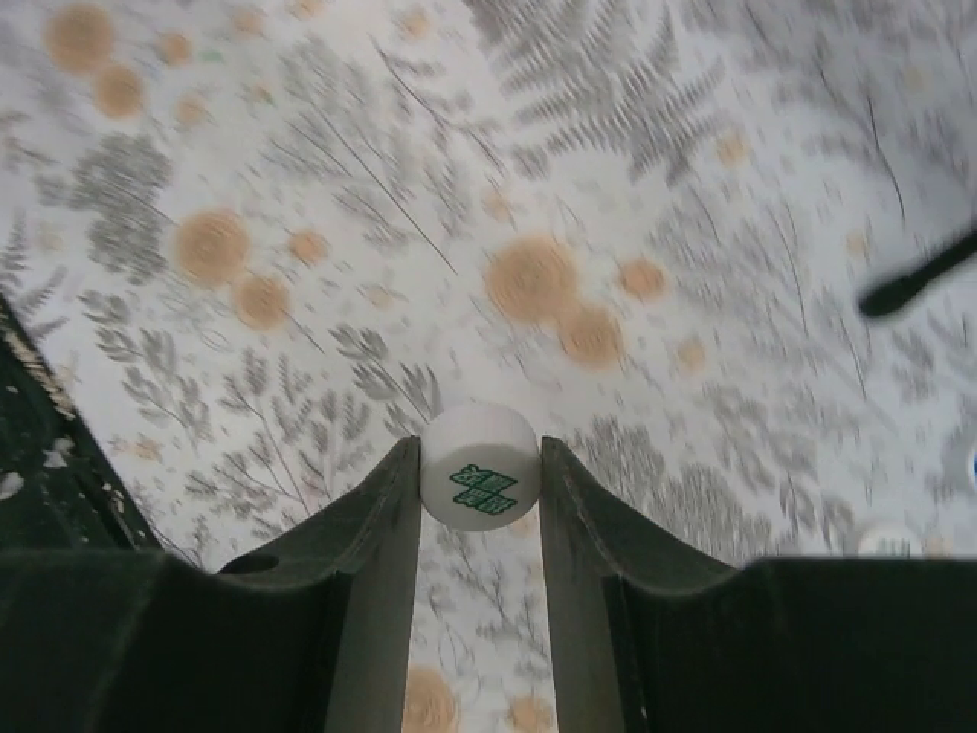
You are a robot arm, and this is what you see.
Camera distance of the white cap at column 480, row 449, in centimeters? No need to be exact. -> 13 centimeters from the camera.
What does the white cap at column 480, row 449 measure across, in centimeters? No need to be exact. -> It measures about 3 centimeters.
